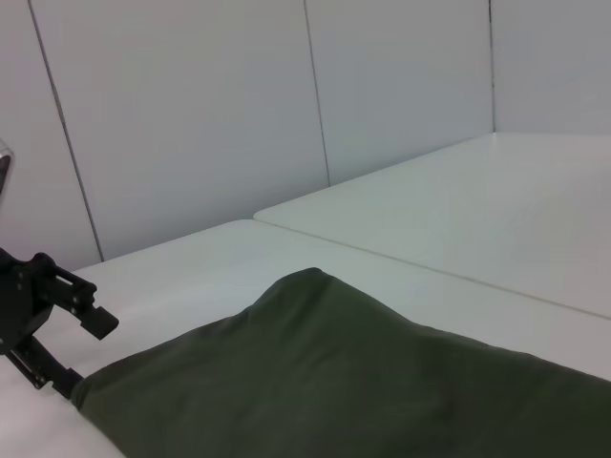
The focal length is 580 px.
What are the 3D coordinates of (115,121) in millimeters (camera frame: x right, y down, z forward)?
(-265, -147, 787)

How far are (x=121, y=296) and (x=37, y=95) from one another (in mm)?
292

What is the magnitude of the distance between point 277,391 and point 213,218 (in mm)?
532

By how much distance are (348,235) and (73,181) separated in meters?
0.374

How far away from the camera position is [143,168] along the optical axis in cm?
82.2

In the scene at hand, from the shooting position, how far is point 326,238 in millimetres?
715

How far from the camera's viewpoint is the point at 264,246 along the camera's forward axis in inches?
28.32

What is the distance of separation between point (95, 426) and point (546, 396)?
293 millimetres

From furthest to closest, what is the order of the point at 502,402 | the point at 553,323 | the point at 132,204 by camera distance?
the point at 132,204 > the point at 553,323 > the point at 502,402

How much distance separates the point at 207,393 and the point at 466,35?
914 millimetres

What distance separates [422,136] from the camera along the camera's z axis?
1.100 metres

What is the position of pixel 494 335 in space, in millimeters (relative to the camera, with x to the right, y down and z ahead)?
(136, 79, 433)

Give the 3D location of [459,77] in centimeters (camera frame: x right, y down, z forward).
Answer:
(28.4, -29.2, 111.4)

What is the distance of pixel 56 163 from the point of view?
29.89 inches

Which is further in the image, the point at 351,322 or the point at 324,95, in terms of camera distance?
the point at 324,95

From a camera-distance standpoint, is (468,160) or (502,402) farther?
(468,160)

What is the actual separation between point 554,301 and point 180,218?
563 mm

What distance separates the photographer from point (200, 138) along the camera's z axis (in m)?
0.859

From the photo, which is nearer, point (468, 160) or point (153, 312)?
point (153, 312)

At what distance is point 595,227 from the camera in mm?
615

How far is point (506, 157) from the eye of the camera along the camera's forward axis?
986mm

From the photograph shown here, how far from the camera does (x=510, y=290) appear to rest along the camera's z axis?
1.646 ft

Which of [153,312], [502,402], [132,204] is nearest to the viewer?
[502,402]
